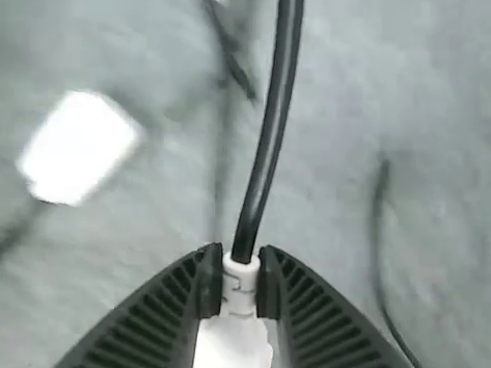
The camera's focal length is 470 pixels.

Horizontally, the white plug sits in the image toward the left.
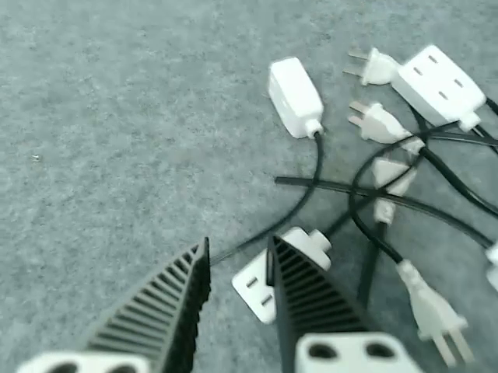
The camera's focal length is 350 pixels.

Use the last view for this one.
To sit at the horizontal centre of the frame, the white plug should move left.
